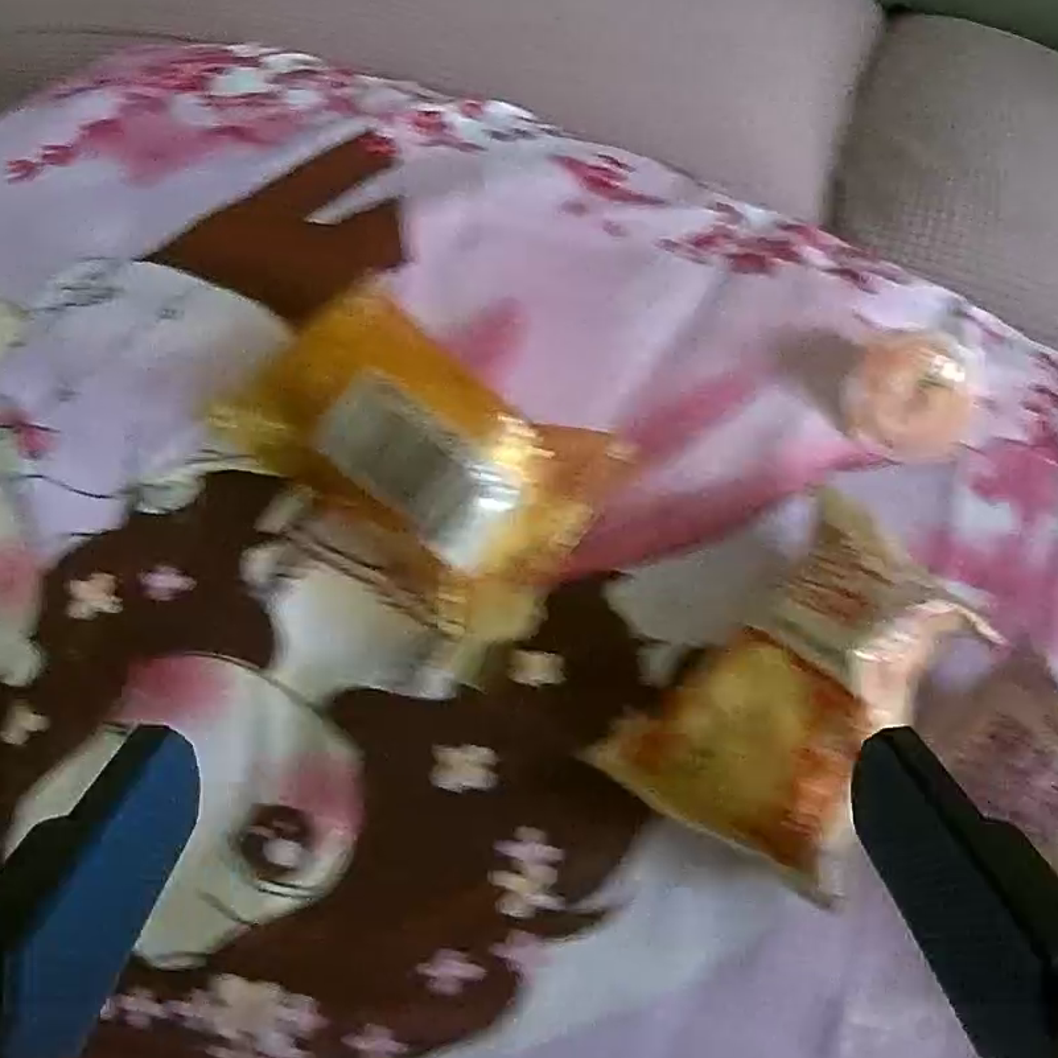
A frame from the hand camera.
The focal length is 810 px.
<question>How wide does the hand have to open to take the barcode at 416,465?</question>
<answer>approximately 0.9 inches</answer>
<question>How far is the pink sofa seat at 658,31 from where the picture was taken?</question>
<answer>approximately 17.8 inches</answer>
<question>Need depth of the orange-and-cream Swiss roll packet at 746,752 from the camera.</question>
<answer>approximately 6.7 inches</answer>
